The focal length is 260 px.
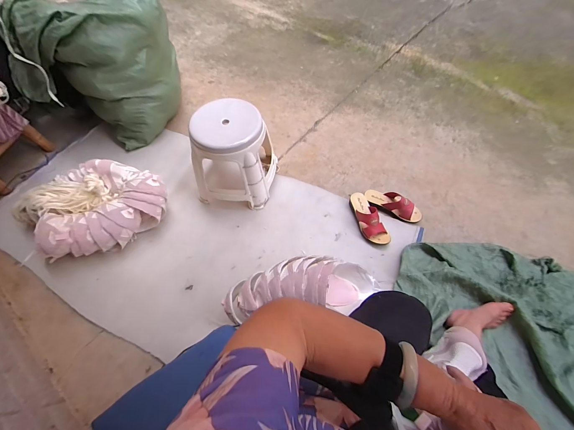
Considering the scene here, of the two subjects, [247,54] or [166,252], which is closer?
[166,252]

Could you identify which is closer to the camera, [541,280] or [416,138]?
[541,280]

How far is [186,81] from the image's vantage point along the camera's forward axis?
1.50 meters

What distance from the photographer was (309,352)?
0.28 m

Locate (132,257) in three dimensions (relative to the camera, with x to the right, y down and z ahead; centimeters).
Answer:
(-56.4, 15.5, 96.3)

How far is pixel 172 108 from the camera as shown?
1.29 metres

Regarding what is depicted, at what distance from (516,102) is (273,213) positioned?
1591 millimetres

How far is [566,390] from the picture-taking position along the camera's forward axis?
0.73 metres

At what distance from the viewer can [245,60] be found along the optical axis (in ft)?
5.42

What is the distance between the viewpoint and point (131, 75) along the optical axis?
1.04m

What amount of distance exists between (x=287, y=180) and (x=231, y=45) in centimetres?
117.0

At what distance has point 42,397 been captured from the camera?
0.69 meters

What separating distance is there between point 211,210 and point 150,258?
281 millimetres

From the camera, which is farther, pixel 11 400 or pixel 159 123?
pixel 159 123

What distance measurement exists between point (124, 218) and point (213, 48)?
1.35 metres

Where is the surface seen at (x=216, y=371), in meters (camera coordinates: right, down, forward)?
(-0.057, 0.128, 0.216)

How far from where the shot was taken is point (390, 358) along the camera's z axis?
0.946ft

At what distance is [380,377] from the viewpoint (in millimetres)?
286

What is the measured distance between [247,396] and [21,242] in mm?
1290

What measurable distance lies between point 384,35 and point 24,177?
2.22 meters

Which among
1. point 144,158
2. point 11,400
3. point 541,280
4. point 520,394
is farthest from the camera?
point 144,158

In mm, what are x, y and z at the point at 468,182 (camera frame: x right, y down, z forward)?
(849, -153, 1232)

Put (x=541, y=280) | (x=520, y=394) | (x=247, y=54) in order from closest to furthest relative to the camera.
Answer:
(x=520, y=394) → (x=541, y=280) → (x=247, y=54)
